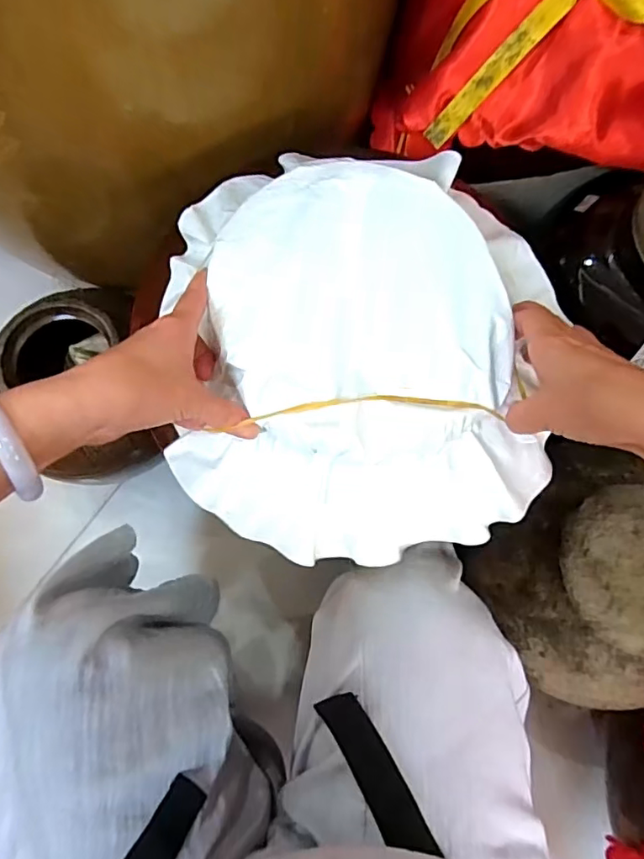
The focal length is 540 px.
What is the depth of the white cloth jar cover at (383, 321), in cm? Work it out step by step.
Endpoints: (363, 160), (363, 566)
Real span: about 28.0 cm
Apparent span = 566 - 160 = 406 px
Distance from the camera = focal length * real span / apparent span = 540 * 28.0 / 406 = 37.2 cm
